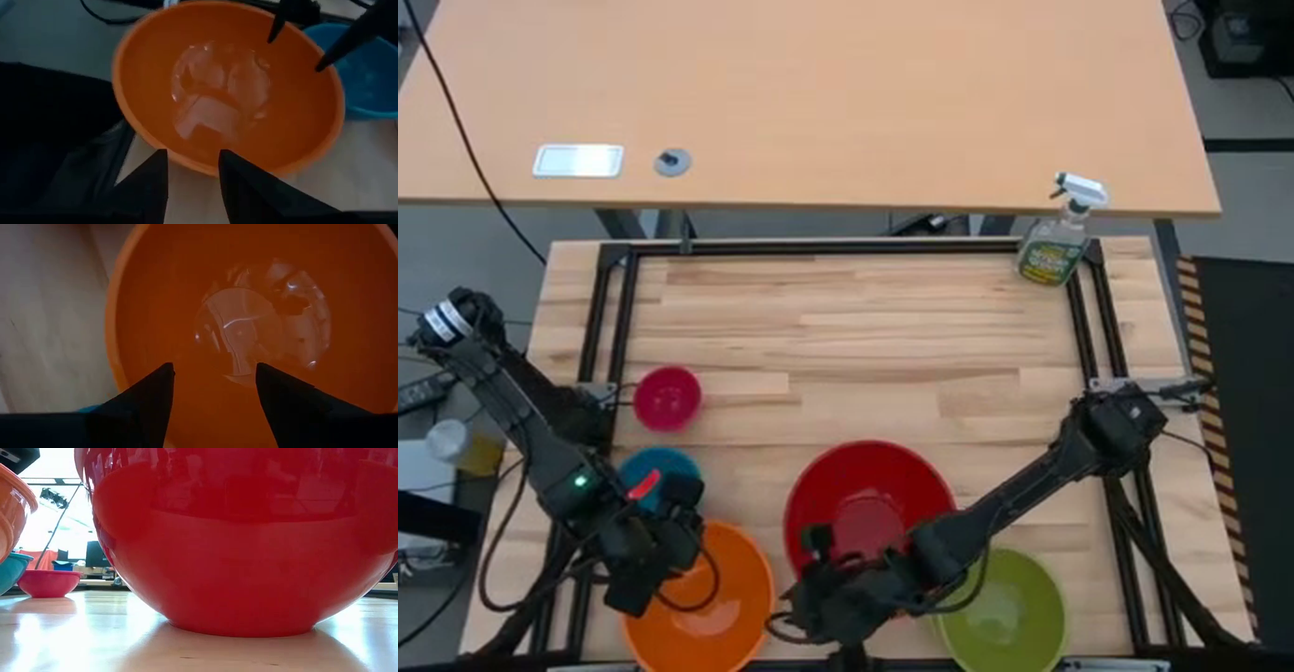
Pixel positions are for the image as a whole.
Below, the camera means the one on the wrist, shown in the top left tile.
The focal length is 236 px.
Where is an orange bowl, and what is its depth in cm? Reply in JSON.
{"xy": [227, 80], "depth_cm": 30.4}
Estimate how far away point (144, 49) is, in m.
0.264
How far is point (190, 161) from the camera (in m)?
0.179
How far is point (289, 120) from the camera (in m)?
0.258
